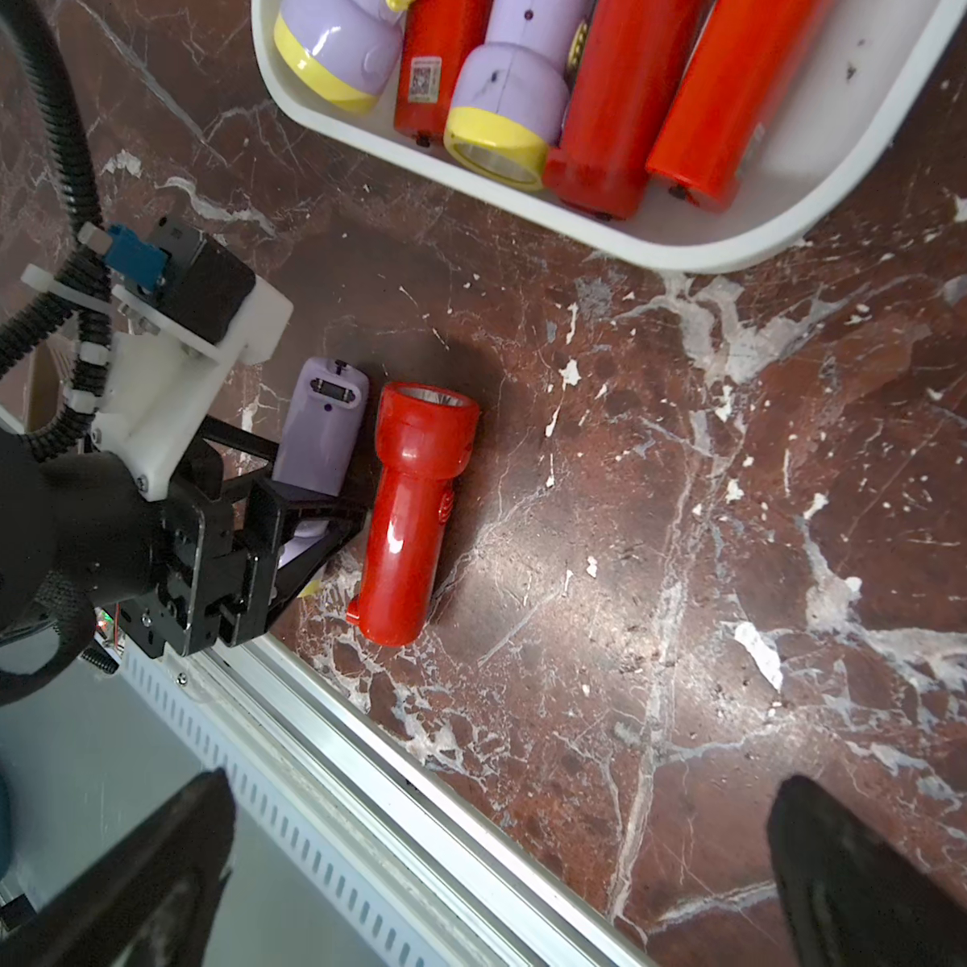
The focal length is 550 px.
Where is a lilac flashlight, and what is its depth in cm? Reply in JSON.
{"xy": [511, 89], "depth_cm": 19.4}
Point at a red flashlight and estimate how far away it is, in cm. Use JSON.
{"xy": [425, 428], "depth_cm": 23.6}
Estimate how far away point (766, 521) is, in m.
0.211
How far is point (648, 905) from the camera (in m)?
0.252
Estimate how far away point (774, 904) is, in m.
0.224
